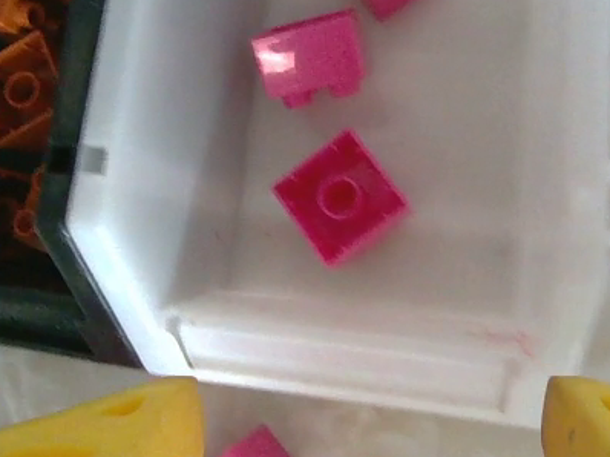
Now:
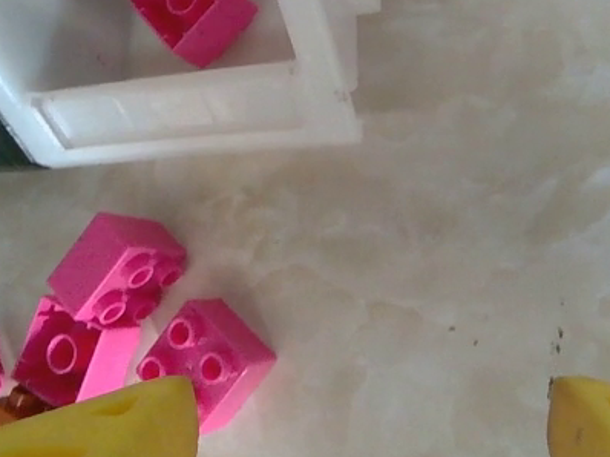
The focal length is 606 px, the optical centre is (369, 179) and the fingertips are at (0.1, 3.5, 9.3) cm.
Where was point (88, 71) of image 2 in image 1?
[207, 254]
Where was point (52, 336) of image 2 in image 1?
out of view
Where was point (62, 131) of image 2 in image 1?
[190, 351]
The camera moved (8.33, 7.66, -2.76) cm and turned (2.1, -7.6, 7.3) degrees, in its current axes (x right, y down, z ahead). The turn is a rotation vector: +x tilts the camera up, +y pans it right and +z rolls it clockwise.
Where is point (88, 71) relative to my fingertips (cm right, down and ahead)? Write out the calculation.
In image 1: (207, 254)
Lens distortion: small
With the camera's turn undone = (207, 254) rotated by (-2.1, 7.6, -7.3) degrees = (302, 289)
Shift in y = 289 − 71 = 218 px
Pixels from centre = 289 − 179 = 110 px
Depth = (focal length × move down − pixels from centre × move ahead) ÷ shift = (606 × 7.66 − 110 × (-2.76)) ÷ 218 = (4641.96 − (-303.6)) ÷ 218 = 4945.56 ÷ 218 = 22.7 cm
Right of the camera ≈ -10.7 cm
Down from the camera ≈ -4.1 cm
Offset = (right, down, depth) − fingertips = (-10.7, -4.1, 22.7) − (0.1, 3.5, 9.3) = (-10.8, -7.6, 13.4) cm
If I closed now, would that point be between the fingertips? no
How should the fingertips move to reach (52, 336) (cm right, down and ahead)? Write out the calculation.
In image 1: out of view, so can't triangulate
Depth ≈ 21.2 cm
Right of the camera ≈ -11.2 cm
Down from the camera ≈ 5.6 cm
Offset = (right, down, depth) − fingertips = (-11.2, 5.6, 21.2) − (0.1, 3.5, 9.3) = (-11.3, 2.1, 11.9) cm
If I closed now, would that point be between the fingertips? no
